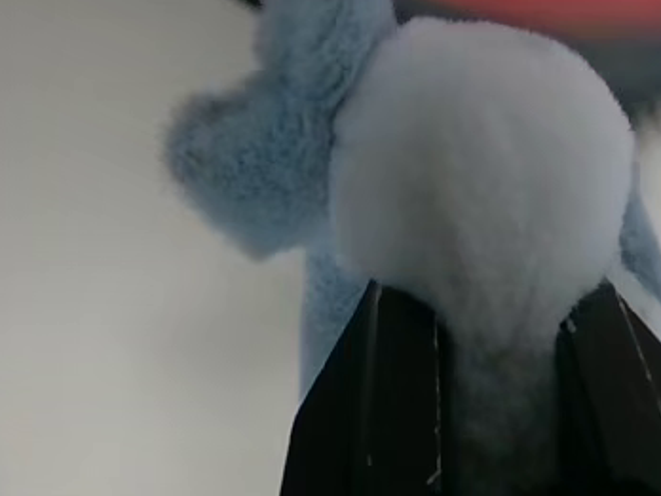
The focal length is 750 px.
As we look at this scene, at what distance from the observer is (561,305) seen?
0.071 metres

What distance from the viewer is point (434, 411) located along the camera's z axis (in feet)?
0.209

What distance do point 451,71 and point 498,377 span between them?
30 mm

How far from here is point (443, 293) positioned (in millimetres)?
72

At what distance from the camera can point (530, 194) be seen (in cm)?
6.9

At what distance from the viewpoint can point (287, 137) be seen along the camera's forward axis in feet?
0.264

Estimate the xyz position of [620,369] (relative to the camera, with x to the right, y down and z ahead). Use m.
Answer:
(0.026, 0.011, 0.067)

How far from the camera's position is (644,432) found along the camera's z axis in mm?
62

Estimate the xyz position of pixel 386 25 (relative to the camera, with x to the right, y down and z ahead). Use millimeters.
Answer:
(6, -24, 80)

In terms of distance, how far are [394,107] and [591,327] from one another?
2.9 centimetres

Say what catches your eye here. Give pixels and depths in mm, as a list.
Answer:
- small soft plush toy (445, 164): 70 mm

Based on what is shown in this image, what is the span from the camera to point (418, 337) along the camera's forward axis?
0.071 m

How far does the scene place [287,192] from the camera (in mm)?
81
